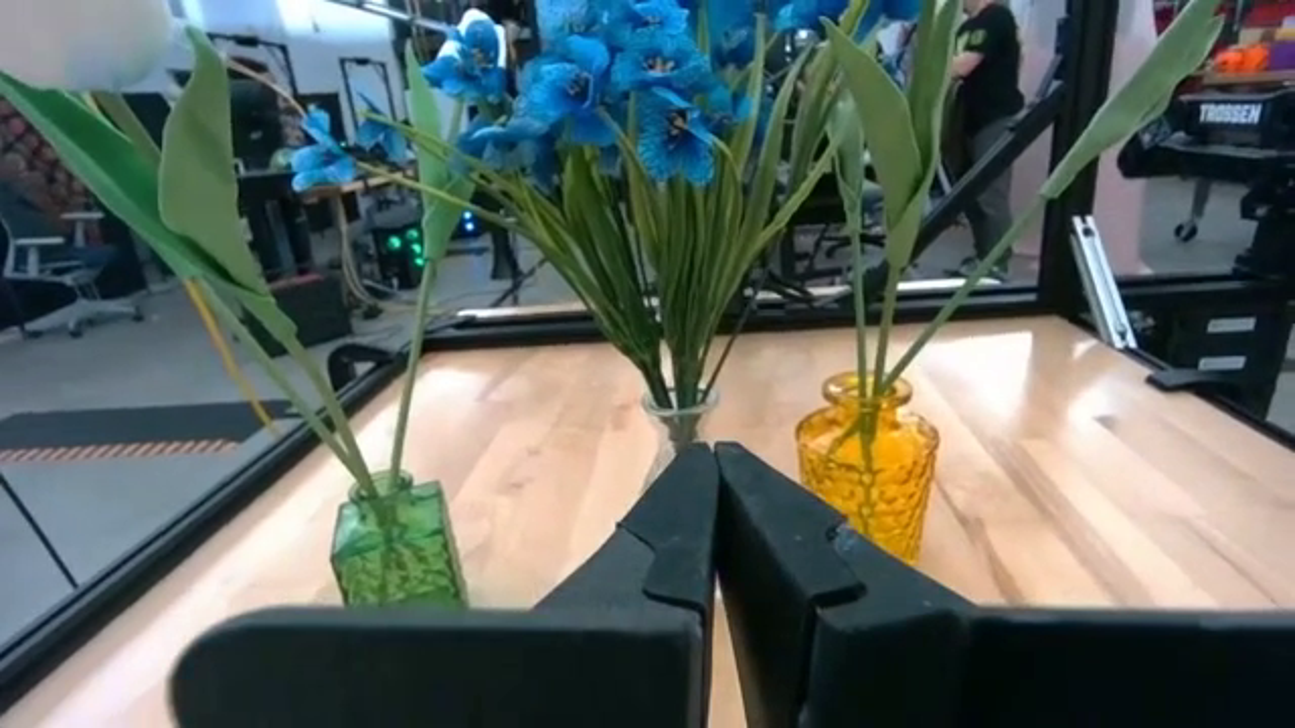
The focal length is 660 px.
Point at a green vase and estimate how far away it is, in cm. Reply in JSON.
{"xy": [397, 567], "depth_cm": 29.8}
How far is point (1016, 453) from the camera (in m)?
0.45
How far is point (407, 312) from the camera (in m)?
4.24
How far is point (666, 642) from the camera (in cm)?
3.5
